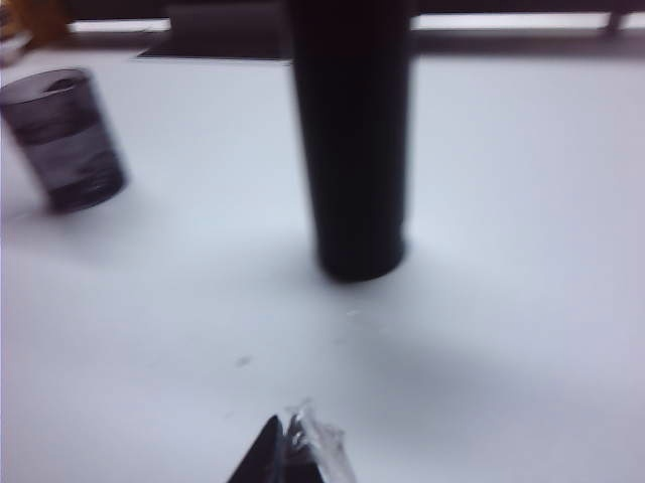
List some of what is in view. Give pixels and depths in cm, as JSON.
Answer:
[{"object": "cup", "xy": [66, 136], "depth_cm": 36.5}, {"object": "thermos", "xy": [354, 140], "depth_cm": 23.2}]

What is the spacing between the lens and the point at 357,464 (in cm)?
20.4

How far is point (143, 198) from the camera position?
1.310ft

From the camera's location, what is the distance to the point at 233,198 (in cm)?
38.3

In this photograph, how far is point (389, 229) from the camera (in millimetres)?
275

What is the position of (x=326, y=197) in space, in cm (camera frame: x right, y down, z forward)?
(-0.1, -2.4, 26.4)

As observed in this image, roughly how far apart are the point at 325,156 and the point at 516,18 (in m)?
0.54

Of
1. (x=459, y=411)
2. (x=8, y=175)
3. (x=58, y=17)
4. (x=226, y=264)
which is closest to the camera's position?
(x=459, y=411)

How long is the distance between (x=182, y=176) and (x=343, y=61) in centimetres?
25.8

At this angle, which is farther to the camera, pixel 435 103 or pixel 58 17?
pixel 58 17

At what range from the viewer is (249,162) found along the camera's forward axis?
428 millimetres

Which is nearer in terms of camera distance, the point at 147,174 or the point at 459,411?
the point at 459,411

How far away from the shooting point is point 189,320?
0.28 meters

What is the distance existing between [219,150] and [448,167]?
0.22 metres

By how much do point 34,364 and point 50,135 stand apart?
185 millimetres

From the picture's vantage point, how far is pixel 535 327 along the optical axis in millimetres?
250

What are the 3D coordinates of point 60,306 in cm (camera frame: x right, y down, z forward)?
(-17.7, 4.4, 30.5)

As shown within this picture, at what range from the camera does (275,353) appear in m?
0.26
